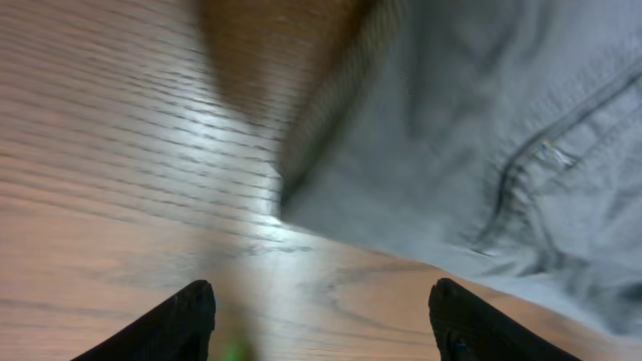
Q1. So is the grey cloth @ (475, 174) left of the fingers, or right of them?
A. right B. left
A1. A. right

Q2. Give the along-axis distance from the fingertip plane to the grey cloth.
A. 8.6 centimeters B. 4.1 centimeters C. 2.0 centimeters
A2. A. 8.6 centimeters

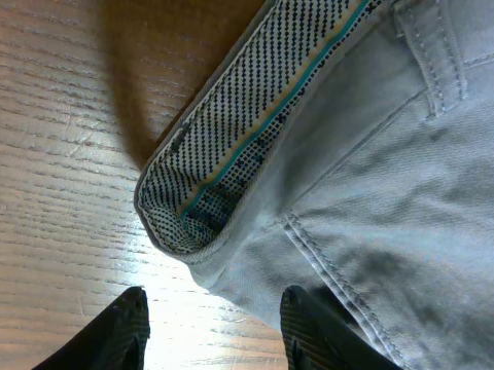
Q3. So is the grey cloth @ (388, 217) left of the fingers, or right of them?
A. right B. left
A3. A. right

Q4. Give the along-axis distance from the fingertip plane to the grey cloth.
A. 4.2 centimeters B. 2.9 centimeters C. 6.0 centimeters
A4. A. 4.2 centimeters

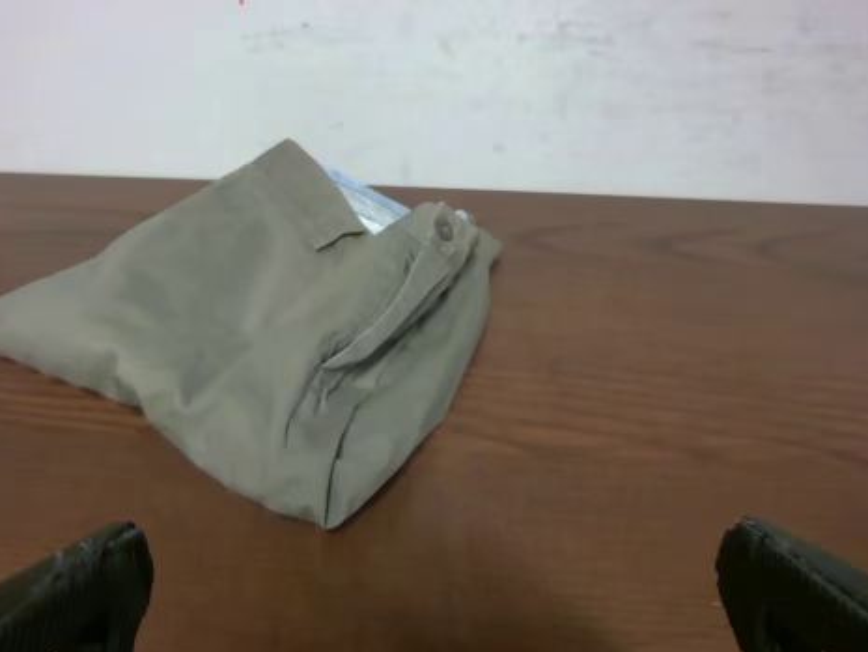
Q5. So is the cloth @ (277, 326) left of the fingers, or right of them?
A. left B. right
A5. A. left

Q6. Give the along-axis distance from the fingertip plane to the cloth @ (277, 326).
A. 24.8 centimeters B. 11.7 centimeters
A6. A. 24.8 centimeters

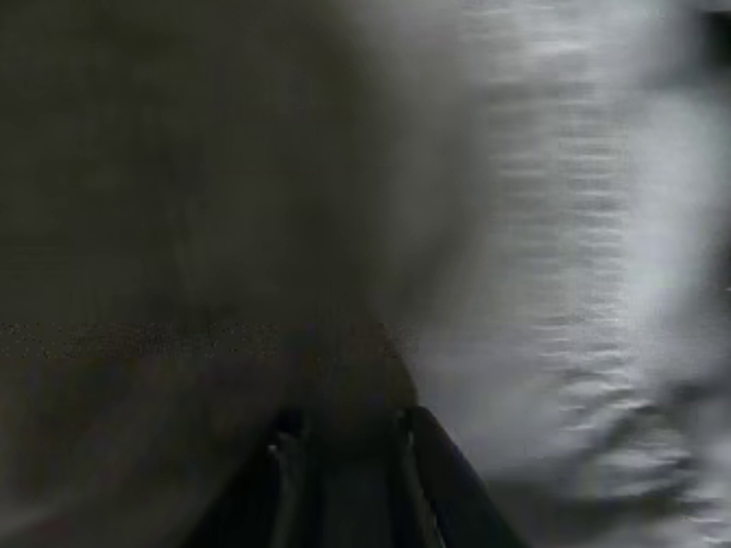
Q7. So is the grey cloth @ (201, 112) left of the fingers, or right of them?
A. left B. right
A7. A. left

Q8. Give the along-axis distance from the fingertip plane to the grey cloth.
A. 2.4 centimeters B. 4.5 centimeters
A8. A. 2.4 centimeters

